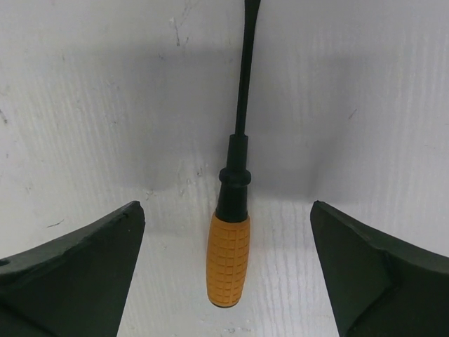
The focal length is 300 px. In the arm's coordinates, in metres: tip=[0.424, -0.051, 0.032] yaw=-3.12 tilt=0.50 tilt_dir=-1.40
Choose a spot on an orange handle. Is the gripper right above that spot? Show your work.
Orange handle: pixel (229, 234)
Spot straight below the gripper: (228, 207)
Gap right in the image: about 0.001 m
Gap up in the image: about -0.013 m
Image right, in the arm's axes = (cos(yaw), sin(yaw)) = (cos(-3.12), sin(-3.12)) = (-1.000, -0.022)
Image up, in the arm's axes = (-sin(yaw), cos(yaw)) = (0.022, -1.000)
Move = gap right * image right + gap up * image up = 0.001 * (-1.000, -0.022) + (-0.013) * (0.022, -1.000) = (-0.001, 0.013) m
Goal = tip + move = (0.424, -0.051) + (-0.001, 0.013) = (0.423, -0.038) m
Distance to move = sqrt((-0.001)^2 + 0.013^2) = 0.013 m
Lined up (within 0.02 m)? 0.013 < 0.02, so yes
